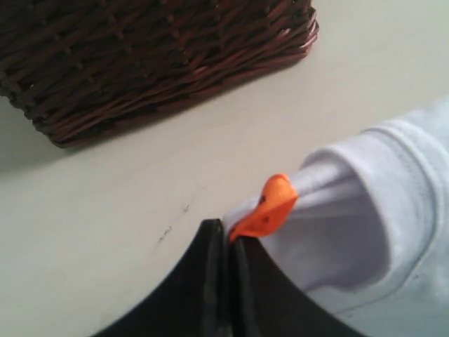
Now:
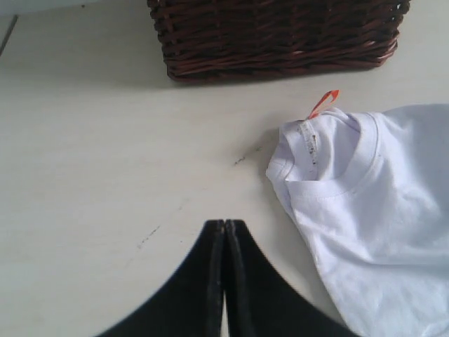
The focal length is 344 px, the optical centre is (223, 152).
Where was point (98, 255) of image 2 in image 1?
out of view
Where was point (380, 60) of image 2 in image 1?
[304, 49]
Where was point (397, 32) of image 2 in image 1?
[313, 10]
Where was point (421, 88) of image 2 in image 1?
[363, 68]
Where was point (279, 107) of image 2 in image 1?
[201, 142]
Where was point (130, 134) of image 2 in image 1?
[17, 238]
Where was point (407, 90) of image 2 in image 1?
[348, 75]
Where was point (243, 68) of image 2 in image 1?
[142, 107]
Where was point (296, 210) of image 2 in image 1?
hidden
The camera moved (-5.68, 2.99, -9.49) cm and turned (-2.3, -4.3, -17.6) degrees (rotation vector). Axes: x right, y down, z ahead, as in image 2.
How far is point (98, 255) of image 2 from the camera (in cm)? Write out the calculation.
Match in image 1: out of view, so can't triangulate
Estimated depth ≈ 33.2 cm
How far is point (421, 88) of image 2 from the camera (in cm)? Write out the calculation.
Match in image 1: (363, 68)
Lens distortion: small
Without the rotation = (363, 68) rotated by (2.3, 4.3, 17.6) degrees = (417, 103)
Disparity in y = 103 - 88 = 15 px
Pixels from centre = 103 - 152 = -49 px
Depth = (focal length · move down - pixels from centre · move ahead) / disparity = (344 · 2.99 - (-49) · (-9.49)) / 15 = (1028.56 - 465.01) / 15 = 563.55 / 15 = 37.6 cm
